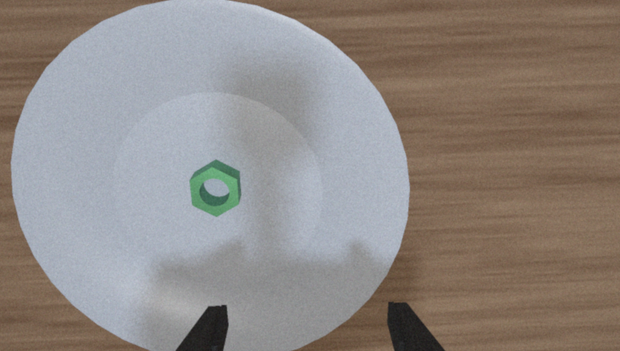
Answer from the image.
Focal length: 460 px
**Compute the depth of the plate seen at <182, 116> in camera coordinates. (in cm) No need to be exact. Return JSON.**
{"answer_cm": 19}

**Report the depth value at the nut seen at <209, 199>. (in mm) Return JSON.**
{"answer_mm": 193}

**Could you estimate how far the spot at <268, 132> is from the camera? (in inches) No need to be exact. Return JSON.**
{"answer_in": 7}

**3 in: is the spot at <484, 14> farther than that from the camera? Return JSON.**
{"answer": true}

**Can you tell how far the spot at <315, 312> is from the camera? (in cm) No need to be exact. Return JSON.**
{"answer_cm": 21}

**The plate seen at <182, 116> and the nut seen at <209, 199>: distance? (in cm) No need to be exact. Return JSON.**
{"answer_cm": 4}

